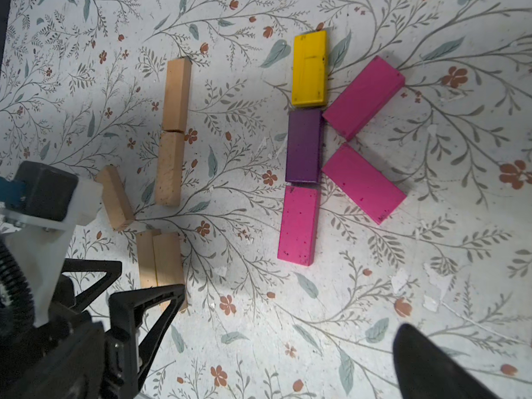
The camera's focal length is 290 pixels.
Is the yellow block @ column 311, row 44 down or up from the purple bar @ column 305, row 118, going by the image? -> up
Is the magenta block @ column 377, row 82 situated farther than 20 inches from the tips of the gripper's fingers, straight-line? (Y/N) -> N
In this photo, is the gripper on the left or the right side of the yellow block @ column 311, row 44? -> left
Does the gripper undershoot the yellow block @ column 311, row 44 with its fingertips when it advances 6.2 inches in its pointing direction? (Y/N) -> Y
